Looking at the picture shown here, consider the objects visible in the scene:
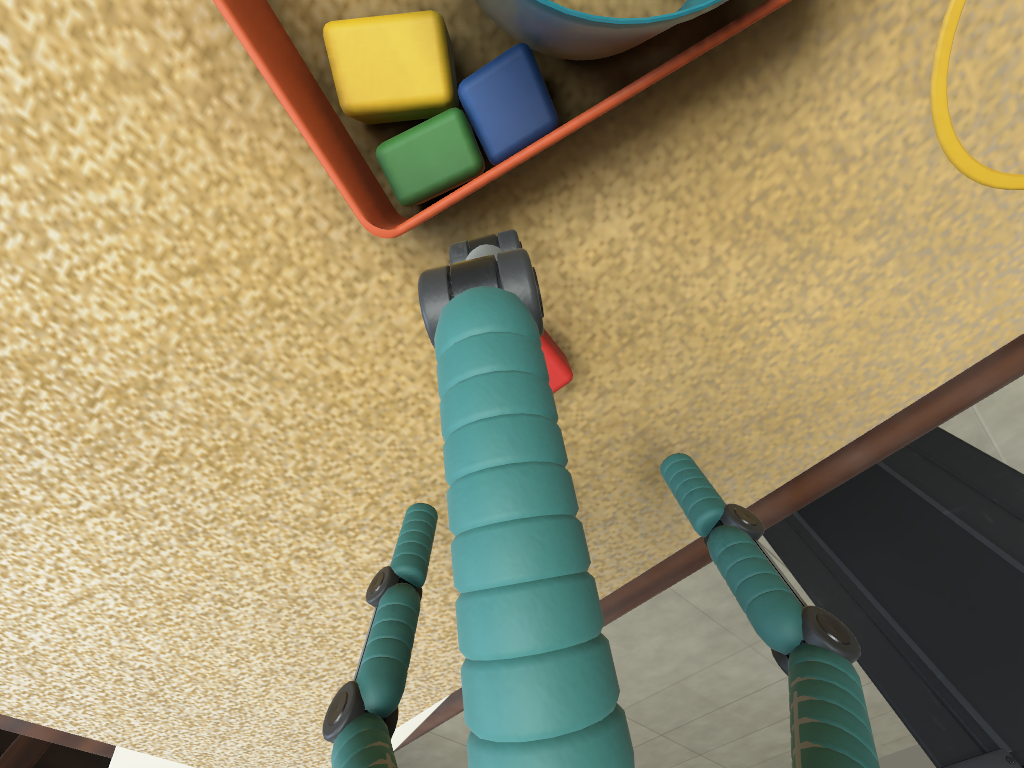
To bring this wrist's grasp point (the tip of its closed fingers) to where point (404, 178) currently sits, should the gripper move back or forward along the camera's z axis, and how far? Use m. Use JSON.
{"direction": "back", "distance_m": 0.034}

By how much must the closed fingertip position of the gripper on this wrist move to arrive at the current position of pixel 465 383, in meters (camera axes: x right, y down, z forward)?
(-0.015, -0.020, -0.126)

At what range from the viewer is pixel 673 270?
18.4 centimetres

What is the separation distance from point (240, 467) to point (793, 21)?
1.078 ft

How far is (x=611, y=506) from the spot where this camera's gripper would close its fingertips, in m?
0.111

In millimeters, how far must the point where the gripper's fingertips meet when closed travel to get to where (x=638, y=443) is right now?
86

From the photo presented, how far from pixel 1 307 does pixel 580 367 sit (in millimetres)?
275

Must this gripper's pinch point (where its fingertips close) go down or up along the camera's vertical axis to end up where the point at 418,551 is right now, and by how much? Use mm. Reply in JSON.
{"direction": "down", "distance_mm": 51}

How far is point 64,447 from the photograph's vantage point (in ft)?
0.716

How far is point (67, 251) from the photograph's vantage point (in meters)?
0.172

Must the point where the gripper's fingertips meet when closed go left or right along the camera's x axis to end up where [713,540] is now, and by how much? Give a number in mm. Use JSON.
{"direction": "right", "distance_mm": 64}

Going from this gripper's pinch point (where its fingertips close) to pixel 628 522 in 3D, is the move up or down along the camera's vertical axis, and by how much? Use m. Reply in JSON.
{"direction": "down", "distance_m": 0.072}

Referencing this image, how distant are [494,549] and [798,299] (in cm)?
21.7

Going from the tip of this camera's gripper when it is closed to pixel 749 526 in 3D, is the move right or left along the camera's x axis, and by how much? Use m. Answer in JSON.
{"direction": "right", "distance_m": 0.078}

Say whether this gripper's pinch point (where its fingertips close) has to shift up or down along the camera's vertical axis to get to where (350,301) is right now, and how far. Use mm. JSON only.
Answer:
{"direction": "up", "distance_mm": 59}

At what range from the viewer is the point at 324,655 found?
31.7 cm

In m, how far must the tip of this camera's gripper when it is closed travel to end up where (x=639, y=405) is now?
0.075

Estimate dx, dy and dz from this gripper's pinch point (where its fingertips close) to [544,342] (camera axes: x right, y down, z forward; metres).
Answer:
(0.006, -0.038, 0.002)

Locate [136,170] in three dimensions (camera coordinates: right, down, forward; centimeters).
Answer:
(-15.2, -8.6, 15.9)

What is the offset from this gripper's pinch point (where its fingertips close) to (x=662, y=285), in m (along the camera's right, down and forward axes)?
(0.063, -0.066, 0.012)
